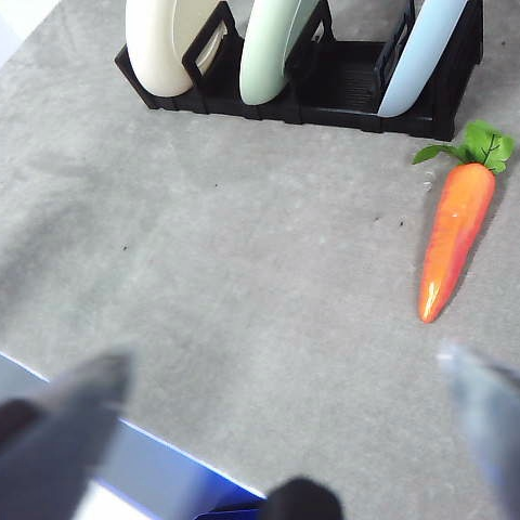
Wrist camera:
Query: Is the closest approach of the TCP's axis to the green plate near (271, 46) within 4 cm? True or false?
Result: False.
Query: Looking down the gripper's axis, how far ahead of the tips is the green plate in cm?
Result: Around 36.7 cm.
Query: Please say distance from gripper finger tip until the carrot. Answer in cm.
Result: Around 29.2 cm.
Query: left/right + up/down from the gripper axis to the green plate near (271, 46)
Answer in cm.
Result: Left by 1.9 cm and up by 9.1 cm.
